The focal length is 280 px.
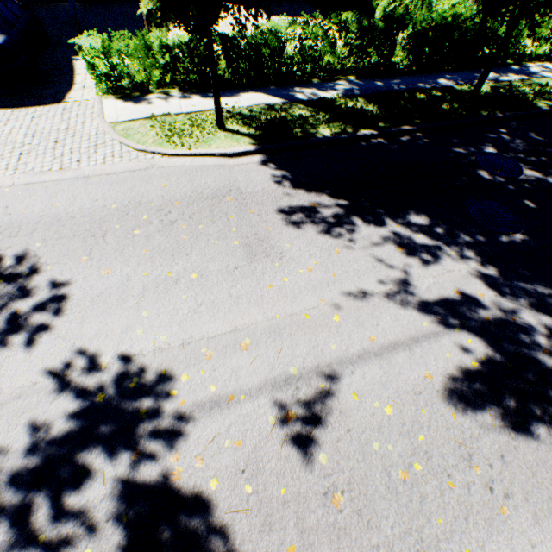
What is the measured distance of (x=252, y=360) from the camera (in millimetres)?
3924

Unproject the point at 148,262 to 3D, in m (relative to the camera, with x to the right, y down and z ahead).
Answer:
(-2.20, -0.23, 4.77)

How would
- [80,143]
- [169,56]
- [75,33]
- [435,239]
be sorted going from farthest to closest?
1. [75,33]
2. [169,56]
3. [80,143]
4. [435,239]

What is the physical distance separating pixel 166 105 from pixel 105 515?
8792 millimetres

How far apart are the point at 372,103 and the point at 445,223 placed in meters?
4.94

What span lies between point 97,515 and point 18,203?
18.5 feet

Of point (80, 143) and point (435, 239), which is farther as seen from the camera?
point (80, 143)

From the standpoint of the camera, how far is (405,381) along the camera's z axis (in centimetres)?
385

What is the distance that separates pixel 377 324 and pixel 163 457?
339cm

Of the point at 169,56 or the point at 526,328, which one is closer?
the point at 526,328

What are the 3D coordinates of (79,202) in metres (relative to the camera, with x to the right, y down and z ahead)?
(-3.92, -1.47, 5.51)

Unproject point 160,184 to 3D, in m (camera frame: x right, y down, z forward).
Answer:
(-2.48, -1.98, 5.94)

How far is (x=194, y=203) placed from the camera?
18.6ft

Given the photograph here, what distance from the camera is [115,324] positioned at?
13.5 ft

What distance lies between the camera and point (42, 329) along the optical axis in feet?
13.2

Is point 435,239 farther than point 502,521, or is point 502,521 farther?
point 435,239

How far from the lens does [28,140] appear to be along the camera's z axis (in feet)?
21.5

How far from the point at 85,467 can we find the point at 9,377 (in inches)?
65.6

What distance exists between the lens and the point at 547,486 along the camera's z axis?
10.6 feet

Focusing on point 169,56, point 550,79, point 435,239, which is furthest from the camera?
point 550,79

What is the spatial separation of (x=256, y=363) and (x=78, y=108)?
28.1ft

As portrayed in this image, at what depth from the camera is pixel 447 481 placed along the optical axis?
3.22m

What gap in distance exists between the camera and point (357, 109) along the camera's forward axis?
7949mm
